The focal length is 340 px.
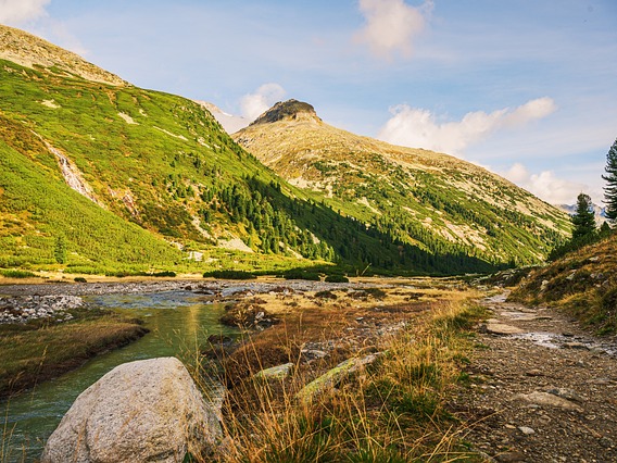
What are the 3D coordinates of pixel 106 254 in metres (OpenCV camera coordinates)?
(-39.66, 4.65, 67.77)

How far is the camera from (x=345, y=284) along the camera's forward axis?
64.1 m

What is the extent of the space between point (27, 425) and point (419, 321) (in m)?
13.2

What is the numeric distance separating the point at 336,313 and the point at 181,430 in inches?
753

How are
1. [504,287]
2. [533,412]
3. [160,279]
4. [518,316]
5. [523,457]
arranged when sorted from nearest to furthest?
[523,457] < [533,412] < [518,316] < [504,287] < [160,279]

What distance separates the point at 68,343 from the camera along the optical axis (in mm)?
14765

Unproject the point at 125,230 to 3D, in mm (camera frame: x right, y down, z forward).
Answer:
(-42269, -73, 79492)

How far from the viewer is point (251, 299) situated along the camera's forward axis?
34.2 m

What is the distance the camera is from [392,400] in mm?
5041

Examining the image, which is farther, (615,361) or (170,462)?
(615,361)

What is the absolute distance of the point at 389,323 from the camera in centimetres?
1859

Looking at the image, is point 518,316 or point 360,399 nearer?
point 360,399

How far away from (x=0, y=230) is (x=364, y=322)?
6555cm

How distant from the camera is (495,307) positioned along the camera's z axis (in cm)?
2040

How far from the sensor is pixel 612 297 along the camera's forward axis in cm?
1148

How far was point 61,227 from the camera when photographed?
66168 mm

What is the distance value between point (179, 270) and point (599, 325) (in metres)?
67.6

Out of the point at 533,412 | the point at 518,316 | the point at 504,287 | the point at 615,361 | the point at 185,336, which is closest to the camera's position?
the point at 533,412

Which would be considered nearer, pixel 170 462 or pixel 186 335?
pixel 170 462

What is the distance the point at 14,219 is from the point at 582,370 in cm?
7930

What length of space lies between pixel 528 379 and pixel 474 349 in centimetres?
255

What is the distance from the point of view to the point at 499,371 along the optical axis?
6.67 metres

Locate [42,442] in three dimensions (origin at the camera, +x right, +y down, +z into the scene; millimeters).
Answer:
(-5414, 4315, 7029)
